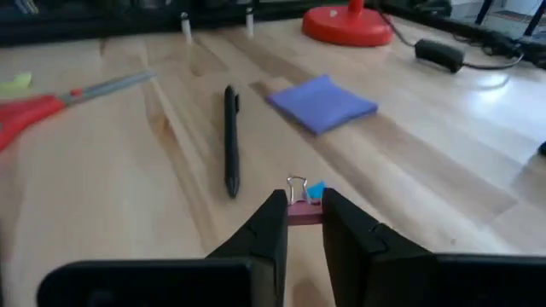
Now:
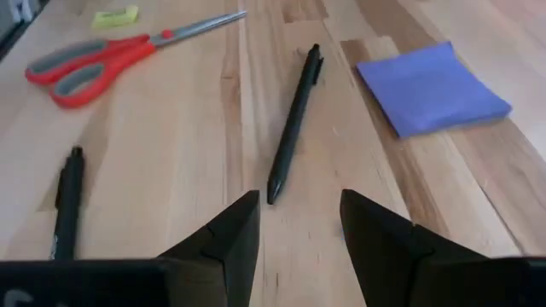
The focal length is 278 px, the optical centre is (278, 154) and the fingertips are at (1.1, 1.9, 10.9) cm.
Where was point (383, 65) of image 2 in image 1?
[286, 93]
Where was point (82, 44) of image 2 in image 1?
out of view
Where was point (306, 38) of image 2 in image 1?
[218, 84]
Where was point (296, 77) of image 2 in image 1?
[220, 110]
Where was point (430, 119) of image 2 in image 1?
[333, 119]
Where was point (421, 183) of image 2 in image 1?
[344, 159]
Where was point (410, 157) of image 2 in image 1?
[329, 145]
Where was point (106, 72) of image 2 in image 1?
[5, 129]
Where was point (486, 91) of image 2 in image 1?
[360, 98]
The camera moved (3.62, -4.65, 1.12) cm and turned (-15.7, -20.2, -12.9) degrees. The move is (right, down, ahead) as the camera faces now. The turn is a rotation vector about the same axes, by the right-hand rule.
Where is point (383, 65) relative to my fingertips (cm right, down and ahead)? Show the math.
Same point in image 1: (286, 93)
Lens distortion: small
Without the rotation = (286, 93) rotated by (15.7, 20.2, 12.9) degrees = (423, 12)
Shift in y = 12 - 65 = -53 px
Pixels from centre = 12 - 154 = -142 px
Depth = (focal length * move down - pixels from centre * move ahead) / shift = (278 * (-4.65) - (-142) * 1.12) / (-53) = (-1292.7 - (-159.04)) / (-53) = -1133.66 / (-53) = 21.4 cm
Right of the camera = (x - centre x) * depth / focal length = (383 - 278) * 21.4 / 278 = 8.1 cm
Down from the camera = (y - centre y) * depth / focal length = (65 - 154) * 21.4 / 278 = -6.9 cm
Offset = (right, down, depth) - fingertips = (8.1, -6.9, 21.4) - (1.1, 1.9, 10.9) = (7.0, -8.8, 10.5) cm
If I closed now, would that point be between the fingertips? no
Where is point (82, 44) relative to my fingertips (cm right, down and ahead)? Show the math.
Same point in image 1: out of view, so can't triangulate
Depth ~ 24.3 cm
Right of the camera ~ -17.4 cm
Down from the camera ~ -9.7 cm
Offset = (right, down, depth) - fingertips = (-17.4, -9.7, 24.3) - (1.1, 1.9, 10.9) = (-18.5, -11.6, 13.4) cm
If I closed now, would that point be between the fingertips? no
